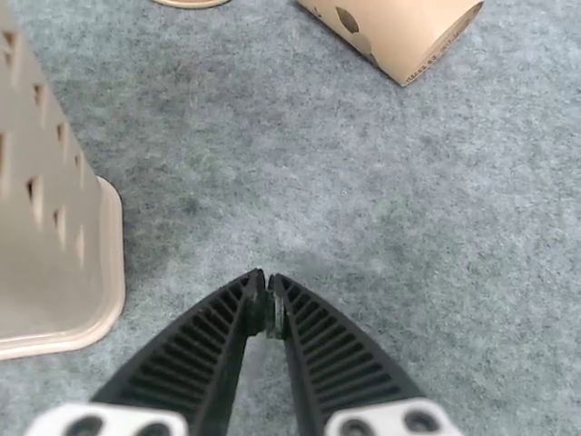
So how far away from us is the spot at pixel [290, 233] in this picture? 18.4 centimetres.
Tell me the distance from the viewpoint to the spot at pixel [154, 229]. 17.7 centimetres.
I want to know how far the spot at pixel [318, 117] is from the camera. 21.2 centimetres.
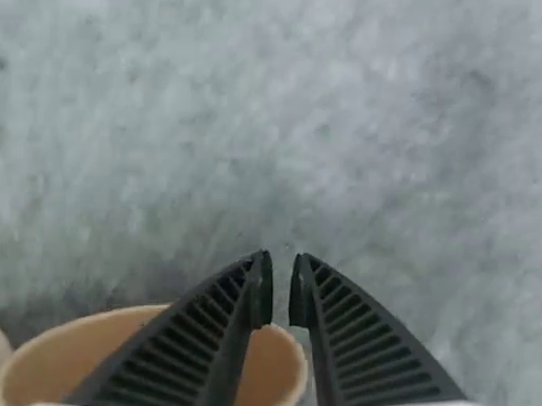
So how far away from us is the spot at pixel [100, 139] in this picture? 16.8 centimetres.
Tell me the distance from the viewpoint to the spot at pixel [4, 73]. 16.0 centimetres.
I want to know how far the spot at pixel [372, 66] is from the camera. 18.8 centimetres.
